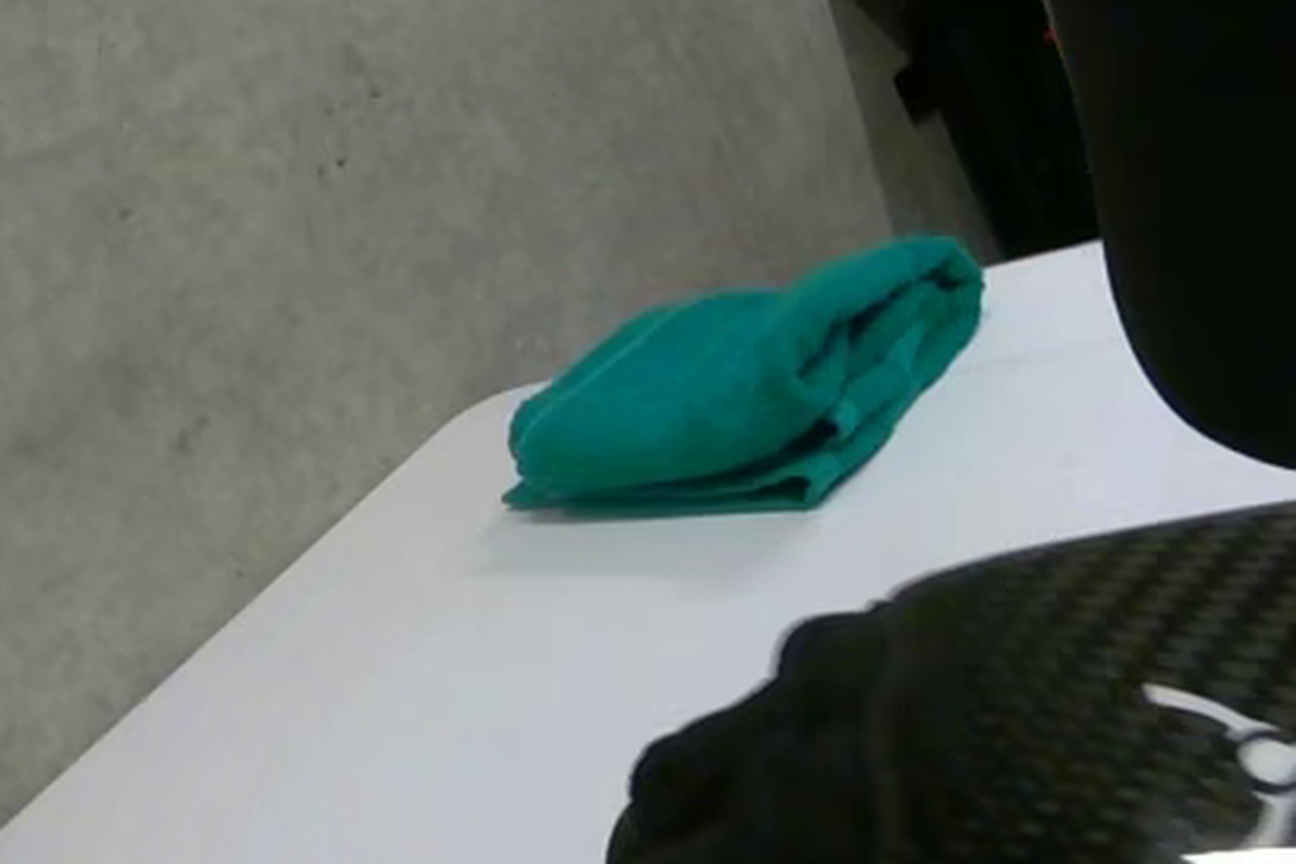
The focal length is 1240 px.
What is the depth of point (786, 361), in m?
0.540
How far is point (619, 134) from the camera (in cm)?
121.0
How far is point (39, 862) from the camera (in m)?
0.570
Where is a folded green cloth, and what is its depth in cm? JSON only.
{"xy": [758, 392], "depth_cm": 54.0}
